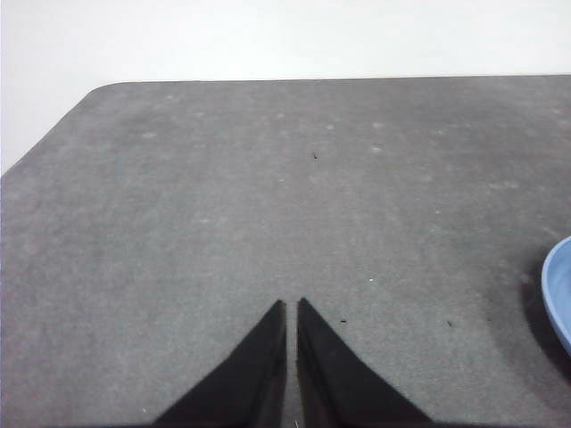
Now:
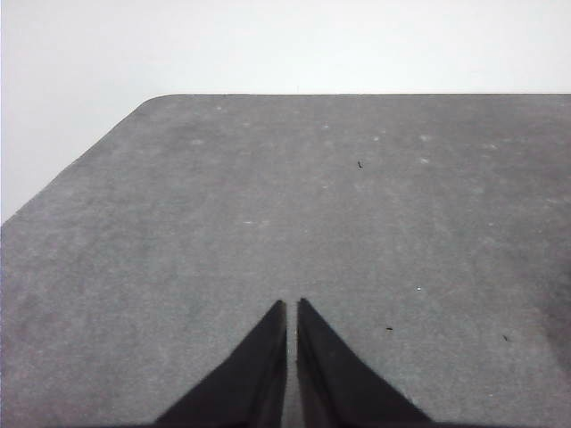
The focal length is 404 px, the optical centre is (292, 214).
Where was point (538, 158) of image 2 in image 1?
[482, 143]
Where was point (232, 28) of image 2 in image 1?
[180, 12]
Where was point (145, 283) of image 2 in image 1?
[101, 290]
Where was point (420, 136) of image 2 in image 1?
[372, 124]
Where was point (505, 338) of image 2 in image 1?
[449, 324]
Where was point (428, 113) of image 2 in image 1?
[380, 99]
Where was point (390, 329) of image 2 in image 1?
[344, 321]
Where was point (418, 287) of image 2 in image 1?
[371, 279]
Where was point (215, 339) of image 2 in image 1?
[175, 343]
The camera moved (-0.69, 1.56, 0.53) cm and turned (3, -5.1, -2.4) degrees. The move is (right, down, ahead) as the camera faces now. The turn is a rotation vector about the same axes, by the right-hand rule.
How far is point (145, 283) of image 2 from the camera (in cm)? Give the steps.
Match in image 1: (101, 290)
Lens distortion: small
Corrected for the turn = (101, 290) rotated by (-3, 5.1, 2.4) degrees = (138, 302)
Disparity in y = 302 − 283 = 19 px
Pixels from centre = 302 − 214 = 88 px
Depth = (focal length × move down − pixels from centre × move ahead) / disparity = (404 × 1.56 − 88 × 0.53) / 19 = (630.24 − 46.64) / 19 = 583.6 / 19 = 30.7 cm
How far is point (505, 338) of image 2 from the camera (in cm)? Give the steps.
Match in image 1: (449, 324)
Lens distortion: small
Corrected for the turn = (449, 324) rotated by (-3, 5.1, 2.4) degrees = (489, 360)
Disparity in y = 360 − 338 = 22 px
Pixels from centre = 360 − 214 = 146 px
Depth = (focal length × move down − pixels from centre × move ahead) / disparity = (404 × 1.56 − 146 × 0.53) / 22 = (630.24 − 77.38) / 22 = 552.86 / 22 = 25.1 cm
